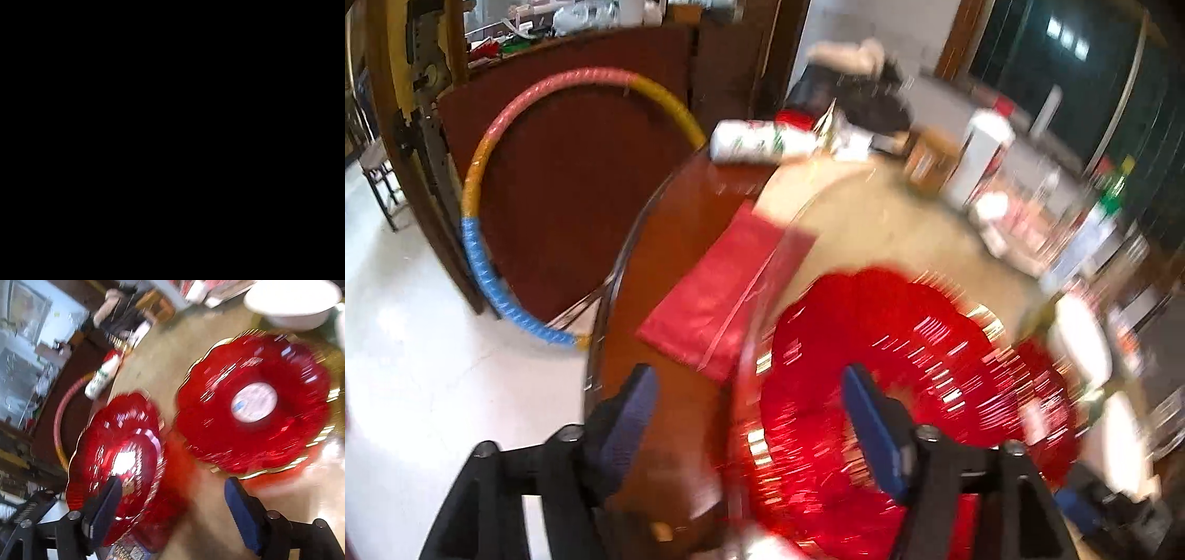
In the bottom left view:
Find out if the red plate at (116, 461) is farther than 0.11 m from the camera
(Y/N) Y
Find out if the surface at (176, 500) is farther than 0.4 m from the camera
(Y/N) N
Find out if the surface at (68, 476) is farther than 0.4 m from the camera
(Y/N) N
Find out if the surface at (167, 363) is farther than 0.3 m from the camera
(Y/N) Y
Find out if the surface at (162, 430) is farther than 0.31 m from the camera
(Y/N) N
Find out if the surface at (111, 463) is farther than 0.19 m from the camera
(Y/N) Y
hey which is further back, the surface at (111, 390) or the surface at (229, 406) The surface at (111, 390)
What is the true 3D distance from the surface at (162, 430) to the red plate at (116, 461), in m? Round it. Roughly 0.13 m
